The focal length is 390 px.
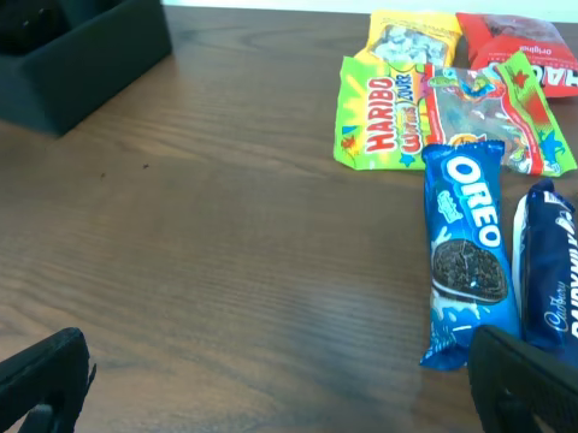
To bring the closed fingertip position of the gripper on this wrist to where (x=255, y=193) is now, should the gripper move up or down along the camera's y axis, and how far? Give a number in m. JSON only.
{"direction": "up", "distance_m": 0.054}

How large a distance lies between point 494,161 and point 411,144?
75 mm

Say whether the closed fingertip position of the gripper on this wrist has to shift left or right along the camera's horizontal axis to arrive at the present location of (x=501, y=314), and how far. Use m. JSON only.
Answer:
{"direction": "right", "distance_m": 0.108}

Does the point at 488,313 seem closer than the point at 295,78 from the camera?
Yes

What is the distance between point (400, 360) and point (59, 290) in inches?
8.90

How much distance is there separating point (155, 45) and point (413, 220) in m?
0.369

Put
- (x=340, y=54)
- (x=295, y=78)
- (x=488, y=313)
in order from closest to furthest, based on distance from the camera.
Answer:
(x=488, y=313) < (x=295, y=78) < (x=340, y=54)

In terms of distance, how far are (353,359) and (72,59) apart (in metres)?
0.362

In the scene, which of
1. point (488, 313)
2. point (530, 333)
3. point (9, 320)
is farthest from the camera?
point (9, 320)

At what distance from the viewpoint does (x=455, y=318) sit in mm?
197

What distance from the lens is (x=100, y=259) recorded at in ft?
0.910

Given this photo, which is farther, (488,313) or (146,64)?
(146,64)

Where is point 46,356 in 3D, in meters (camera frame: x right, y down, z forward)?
(-0.051, 0.029, 0.079)

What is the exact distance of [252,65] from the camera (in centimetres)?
46.2

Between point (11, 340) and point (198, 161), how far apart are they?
193 mm

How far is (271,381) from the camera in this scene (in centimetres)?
21.8

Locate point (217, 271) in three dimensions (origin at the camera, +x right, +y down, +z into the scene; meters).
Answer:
(-0.050, 0.038, 0.268)

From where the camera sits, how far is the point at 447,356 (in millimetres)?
199

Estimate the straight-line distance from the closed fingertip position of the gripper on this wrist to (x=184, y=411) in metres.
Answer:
0.143

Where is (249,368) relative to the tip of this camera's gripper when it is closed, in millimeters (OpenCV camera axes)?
(-18, 53, 128)

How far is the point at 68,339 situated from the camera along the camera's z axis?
8.6 cm

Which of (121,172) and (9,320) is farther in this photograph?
(121,172)

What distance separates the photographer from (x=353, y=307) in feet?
0.812

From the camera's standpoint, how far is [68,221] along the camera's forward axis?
0.303 metres

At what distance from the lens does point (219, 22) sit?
0.555m

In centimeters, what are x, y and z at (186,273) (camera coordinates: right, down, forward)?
(-7.1, 3.9, 26.7)

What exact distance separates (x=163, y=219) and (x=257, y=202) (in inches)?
2.94
